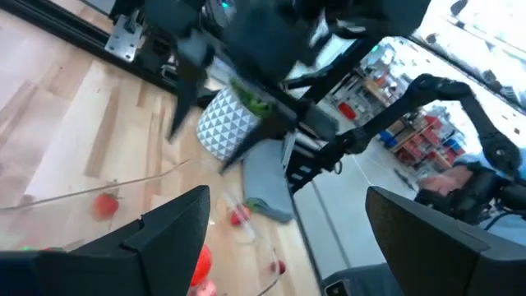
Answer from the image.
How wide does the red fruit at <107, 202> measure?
2.8 cm.
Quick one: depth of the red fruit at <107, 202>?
30.7 cm.
